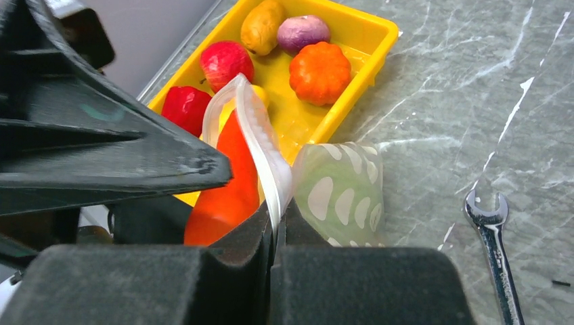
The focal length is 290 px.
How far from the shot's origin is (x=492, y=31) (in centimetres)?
39.5

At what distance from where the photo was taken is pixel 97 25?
19.0 cm

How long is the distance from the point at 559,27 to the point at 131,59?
25.41 inches

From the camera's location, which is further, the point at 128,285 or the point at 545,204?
the point at 545,204

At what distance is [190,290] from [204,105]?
0.396 meters

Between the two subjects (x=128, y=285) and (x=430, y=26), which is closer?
(x=128, y=285)

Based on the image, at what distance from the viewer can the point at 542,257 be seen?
293 mm

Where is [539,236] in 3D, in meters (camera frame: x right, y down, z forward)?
(0.256, 0.078, 0.300)

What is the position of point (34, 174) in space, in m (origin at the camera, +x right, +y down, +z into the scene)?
(-0.084, 0.004, 0.095)

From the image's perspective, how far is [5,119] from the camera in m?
0.093

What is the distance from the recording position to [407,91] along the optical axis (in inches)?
15.55

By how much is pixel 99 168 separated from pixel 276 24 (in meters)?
0.394

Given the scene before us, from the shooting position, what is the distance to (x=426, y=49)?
0.411 meters

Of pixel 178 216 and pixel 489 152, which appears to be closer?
pixel 178 216

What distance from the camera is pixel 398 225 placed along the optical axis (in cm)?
33.8

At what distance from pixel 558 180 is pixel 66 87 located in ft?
1.410

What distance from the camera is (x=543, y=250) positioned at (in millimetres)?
295

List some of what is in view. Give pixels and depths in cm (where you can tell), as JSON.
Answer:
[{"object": "green cabbage", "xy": [338, 193]}, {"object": "yellow tray", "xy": [365, 27], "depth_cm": 38.1}, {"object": "red pepper", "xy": [185, 105], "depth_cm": 39.3}, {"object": "red apple", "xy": [225, 62], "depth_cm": 39.7}, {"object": "wrench", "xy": [494, 244], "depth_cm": 30.3}, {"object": "orange pumpkin", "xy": [320, 71], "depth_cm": 36.7}]
